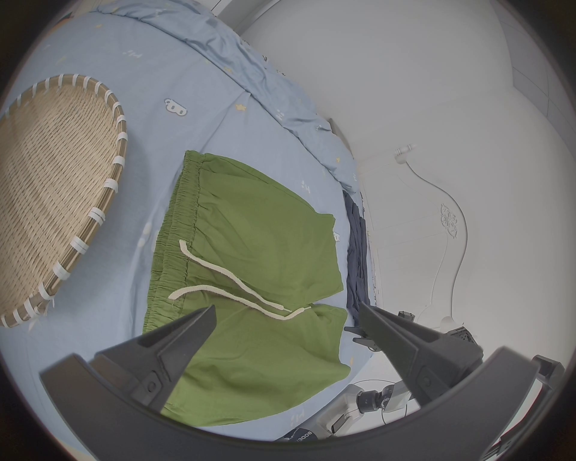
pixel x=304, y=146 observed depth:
0.589 m
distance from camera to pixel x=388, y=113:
1.190 m
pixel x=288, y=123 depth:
0.497 m
